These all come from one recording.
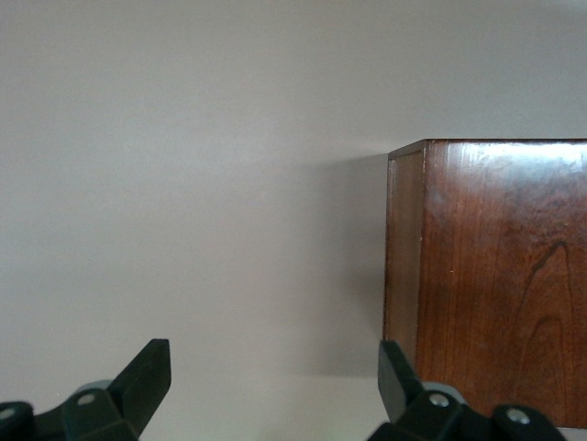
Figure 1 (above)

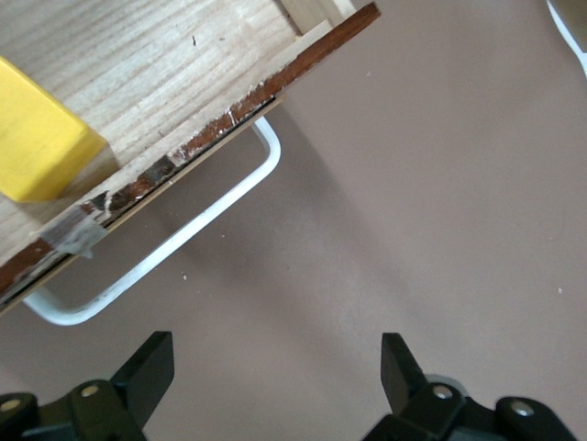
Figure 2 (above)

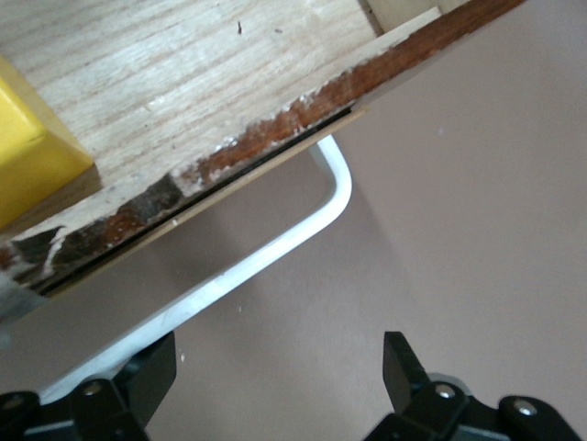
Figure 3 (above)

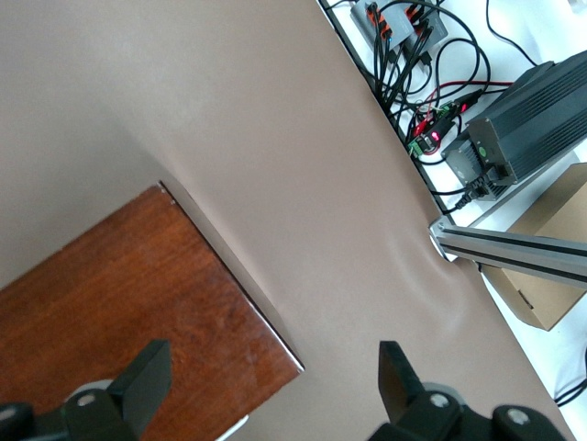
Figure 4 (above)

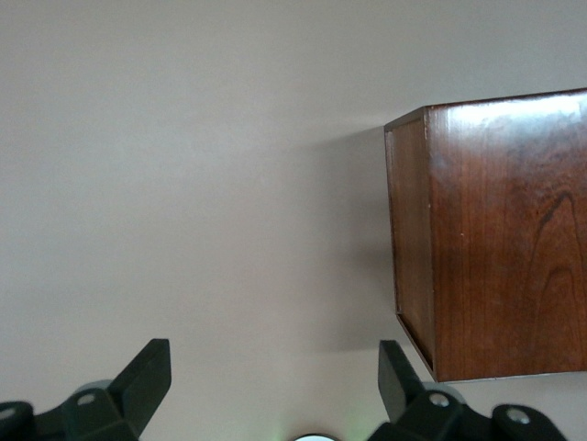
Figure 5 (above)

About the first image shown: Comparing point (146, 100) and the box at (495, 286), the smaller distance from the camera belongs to the box at (495, 286).
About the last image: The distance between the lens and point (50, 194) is 642 mm.
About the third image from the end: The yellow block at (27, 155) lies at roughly 100 mm from the camera.
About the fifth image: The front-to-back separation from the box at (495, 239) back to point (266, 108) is 187 mm.
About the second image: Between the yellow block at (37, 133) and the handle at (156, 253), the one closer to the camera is the yellow block.
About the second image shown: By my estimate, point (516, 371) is 459 mm from the camera.
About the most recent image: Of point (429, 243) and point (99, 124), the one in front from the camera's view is point (429, 243).
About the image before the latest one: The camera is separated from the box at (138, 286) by 353 mm.
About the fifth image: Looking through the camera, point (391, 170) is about 593 mm away.
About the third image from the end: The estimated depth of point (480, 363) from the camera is 321 mm.
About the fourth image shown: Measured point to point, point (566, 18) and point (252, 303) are 803 mm apart.
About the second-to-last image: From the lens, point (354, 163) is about 611 mm away.
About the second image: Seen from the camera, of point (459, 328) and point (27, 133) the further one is point (459, 328).
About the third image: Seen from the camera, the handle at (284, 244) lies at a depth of 135 mm.
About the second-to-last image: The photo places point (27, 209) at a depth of 513 mm.
